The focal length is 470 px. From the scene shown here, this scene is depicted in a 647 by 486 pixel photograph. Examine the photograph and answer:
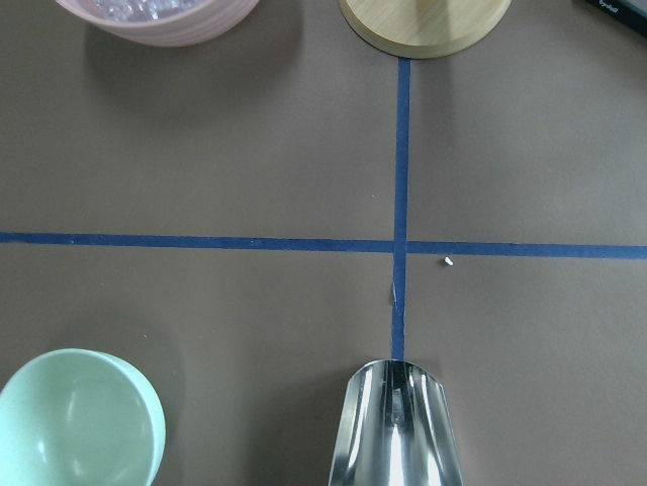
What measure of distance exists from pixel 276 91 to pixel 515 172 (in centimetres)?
21.1

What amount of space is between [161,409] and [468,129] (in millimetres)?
342

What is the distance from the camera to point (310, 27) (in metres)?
0.409

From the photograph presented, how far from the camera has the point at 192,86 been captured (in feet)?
1.376

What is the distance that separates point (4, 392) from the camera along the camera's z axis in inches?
13.93

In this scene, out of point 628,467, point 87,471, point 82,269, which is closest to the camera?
point 628,467

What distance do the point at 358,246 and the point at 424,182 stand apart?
2.95 inches

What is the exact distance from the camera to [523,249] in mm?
367

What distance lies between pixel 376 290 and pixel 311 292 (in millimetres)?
53

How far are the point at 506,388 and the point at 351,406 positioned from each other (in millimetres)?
121

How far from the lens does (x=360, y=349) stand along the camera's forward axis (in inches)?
14.88

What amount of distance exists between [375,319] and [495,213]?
12.8cm

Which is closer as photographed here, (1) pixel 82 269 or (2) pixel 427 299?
(2) pixel 427 299

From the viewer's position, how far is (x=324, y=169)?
1.298 feet

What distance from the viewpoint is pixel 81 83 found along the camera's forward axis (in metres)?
0.436

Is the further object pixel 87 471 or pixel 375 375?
pixel 87 471

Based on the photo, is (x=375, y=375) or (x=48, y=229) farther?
(x=48, y=229)

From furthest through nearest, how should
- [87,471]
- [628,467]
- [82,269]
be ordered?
[82,269], [87,471], [628,467]

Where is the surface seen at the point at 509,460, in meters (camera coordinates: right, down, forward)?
(0.140, 0.166, 0.354)

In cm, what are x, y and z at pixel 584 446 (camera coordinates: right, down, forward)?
(19.4, 15.3, 34.8)

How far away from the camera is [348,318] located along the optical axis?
1.252 feet

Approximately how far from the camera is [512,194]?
1.222 feet

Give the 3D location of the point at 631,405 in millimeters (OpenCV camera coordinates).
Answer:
(228, 122, 346)
